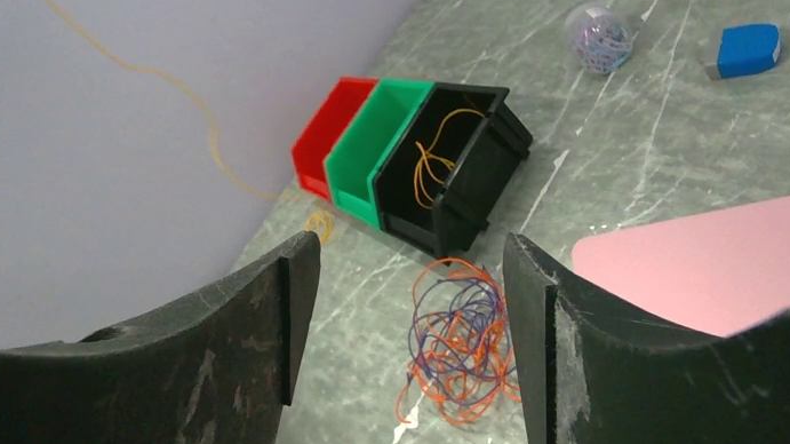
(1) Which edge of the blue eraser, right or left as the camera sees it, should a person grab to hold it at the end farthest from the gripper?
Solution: right
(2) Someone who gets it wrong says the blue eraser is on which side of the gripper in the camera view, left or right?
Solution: left
